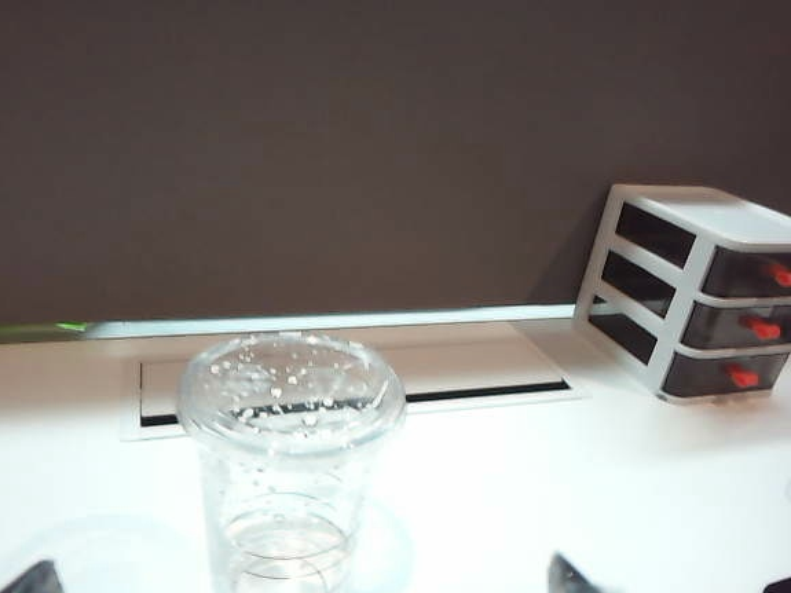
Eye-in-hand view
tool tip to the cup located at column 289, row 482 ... 14.8 cm.
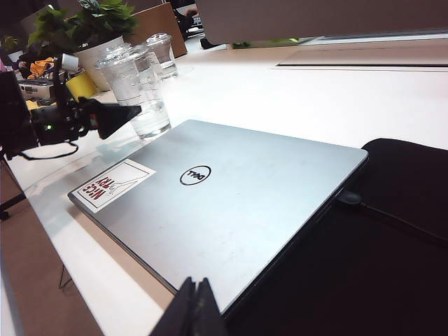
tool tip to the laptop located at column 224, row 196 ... 24.7 cm.
